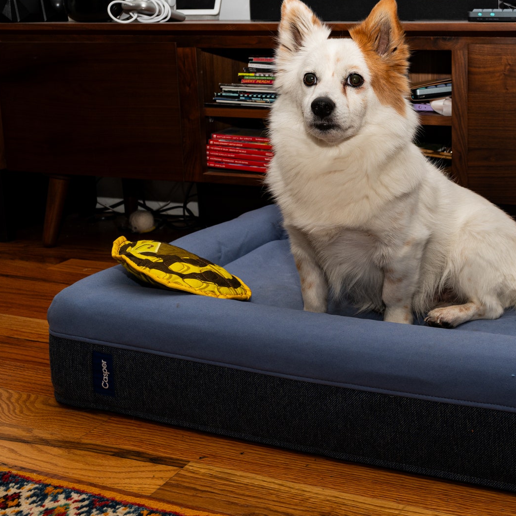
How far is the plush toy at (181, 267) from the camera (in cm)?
163.0
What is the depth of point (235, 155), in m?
2.424
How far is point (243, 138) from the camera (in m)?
2.404
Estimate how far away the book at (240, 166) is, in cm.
243.8
